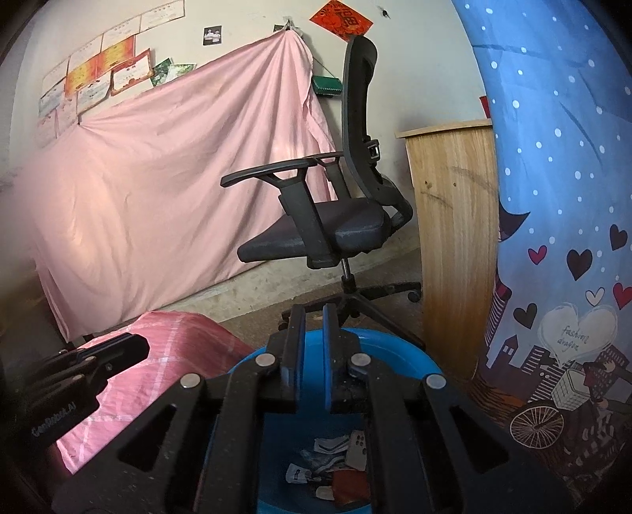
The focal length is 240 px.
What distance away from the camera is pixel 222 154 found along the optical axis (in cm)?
100.5

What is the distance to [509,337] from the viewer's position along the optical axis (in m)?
0.172

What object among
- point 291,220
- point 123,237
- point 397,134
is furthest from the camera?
point 123,237

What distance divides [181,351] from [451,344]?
2.215ft

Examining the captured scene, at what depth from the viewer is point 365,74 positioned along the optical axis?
0.471 meters

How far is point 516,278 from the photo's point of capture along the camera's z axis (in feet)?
0.527

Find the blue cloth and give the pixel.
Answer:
(553, 197)

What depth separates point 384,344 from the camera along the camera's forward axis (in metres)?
0.282

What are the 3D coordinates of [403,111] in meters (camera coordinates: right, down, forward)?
(0.542, -0.835, 1.190)

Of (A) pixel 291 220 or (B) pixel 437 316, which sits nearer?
(B) pixel 437 316

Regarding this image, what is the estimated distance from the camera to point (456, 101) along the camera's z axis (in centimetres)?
125.4

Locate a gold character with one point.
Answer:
(340, 19)

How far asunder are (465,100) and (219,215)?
1859 millimetres

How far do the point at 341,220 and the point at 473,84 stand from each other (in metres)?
1.821

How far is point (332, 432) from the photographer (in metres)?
0.356

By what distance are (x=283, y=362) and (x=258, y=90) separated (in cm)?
122.6

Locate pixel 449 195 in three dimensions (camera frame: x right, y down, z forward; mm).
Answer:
(303, -126, 466)

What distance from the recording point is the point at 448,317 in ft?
1.900

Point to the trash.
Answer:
(336, 466)

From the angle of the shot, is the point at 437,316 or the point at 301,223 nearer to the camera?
the point at 301,223
